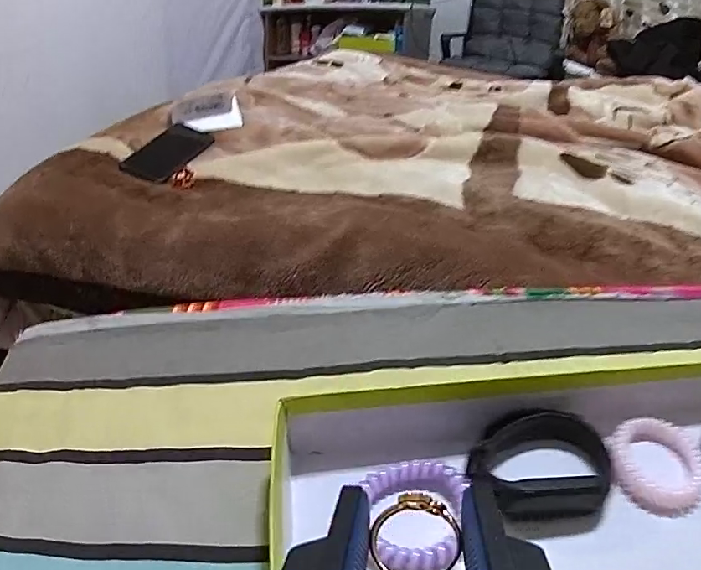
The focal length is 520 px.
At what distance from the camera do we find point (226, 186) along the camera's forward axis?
0.666 m

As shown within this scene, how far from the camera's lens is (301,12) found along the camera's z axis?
231.5cm

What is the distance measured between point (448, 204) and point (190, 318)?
1.287 ft

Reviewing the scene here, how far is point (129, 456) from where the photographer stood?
218 millimetres

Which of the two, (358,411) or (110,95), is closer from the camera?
(358,411)

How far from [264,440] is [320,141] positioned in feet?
1.952

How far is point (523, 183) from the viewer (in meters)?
0.686

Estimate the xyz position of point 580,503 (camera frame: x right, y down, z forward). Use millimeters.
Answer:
(92, 86, 178)

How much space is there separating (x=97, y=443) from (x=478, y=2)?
2544mm

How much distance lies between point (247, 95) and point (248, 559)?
0.908 meters

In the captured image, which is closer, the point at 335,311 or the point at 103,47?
the point at 335,311

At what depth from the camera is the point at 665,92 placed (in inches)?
44.27

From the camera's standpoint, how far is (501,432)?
0.205 metres

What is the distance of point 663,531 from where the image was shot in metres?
0.171

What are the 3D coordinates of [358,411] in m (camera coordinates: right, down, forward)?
(0.003, 0.052, 0.211)

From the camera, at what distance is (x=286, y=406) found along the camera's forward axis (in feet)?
0.681

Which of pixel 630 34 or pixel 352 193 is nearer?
pixel 352 193

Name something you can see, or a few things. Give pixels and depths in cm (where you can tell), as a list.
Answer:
- black band (542, 467)
- thin gold bangle (412, 542)
- dark phone (167, 154): 71.6 cm
- pink spiral hair tie (659, 467)
- brown blanket (420, 194): 63.5 cm
- lilac spiral hair tie (412, 475)
